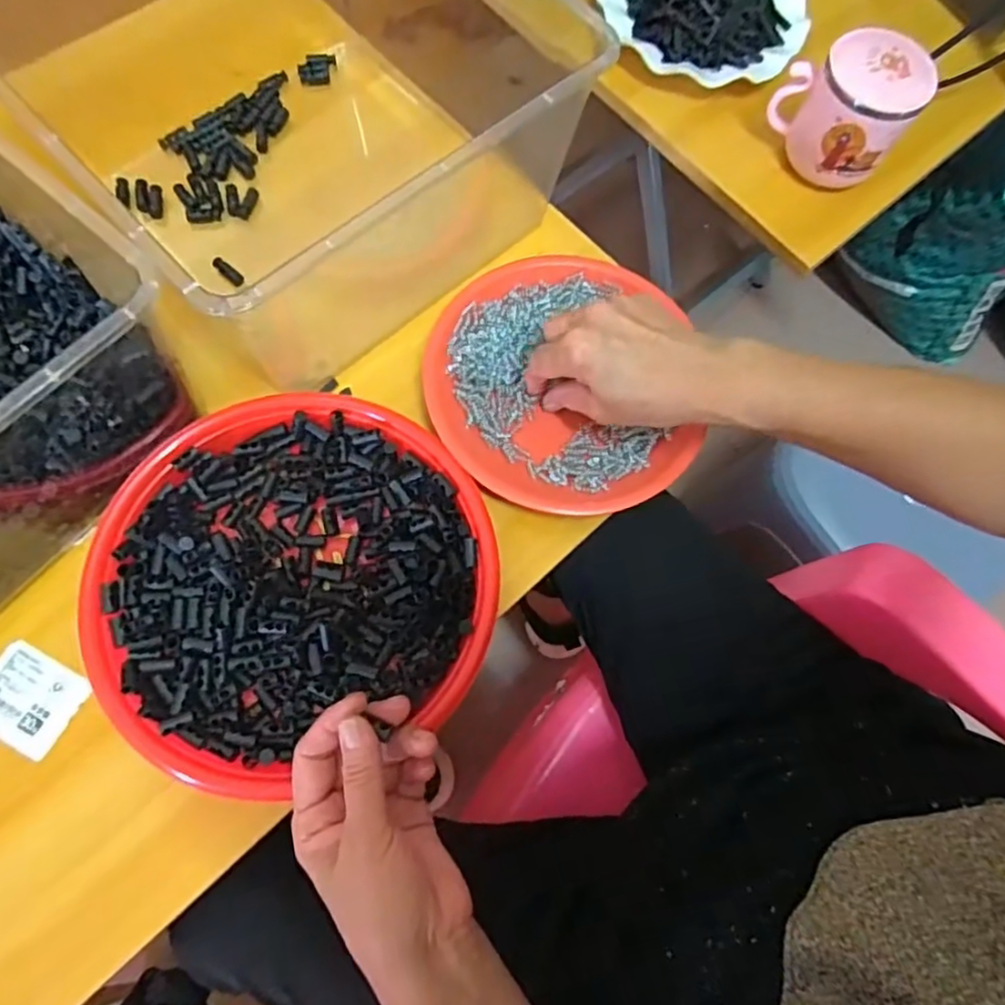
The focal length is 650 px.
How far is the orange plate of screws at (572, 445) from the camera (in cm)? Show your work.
Endpoints: (432, 426), (705, 426)
True size ≈ 19.2 cm
Apparent size = 705 − 432 = 273 px
Distance = focal length × true size / apparent size = 650 × 19.2 / 273 = 45.7 cm
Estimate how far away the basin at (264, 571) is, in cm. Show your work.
Endpoints: (79, 595), (498, 595)
True size ≈ 26.2 cm
Apparent size = 498 − 79 = 419 px
Distance = focal length × true size / apparent size = 650 × 26.2 / 419 = 40.6 cm
